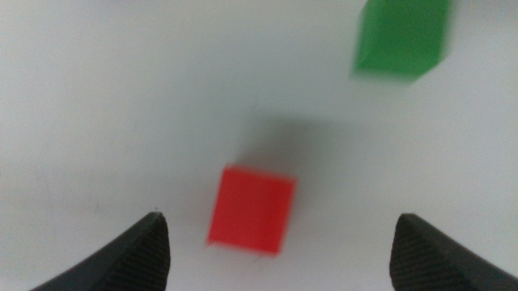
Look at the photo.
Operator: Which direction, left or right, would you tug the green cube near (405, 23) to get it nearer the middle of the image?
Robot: Left.
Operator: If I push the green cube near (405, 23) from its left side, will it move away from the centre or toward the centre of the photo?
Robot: Away from the centre.
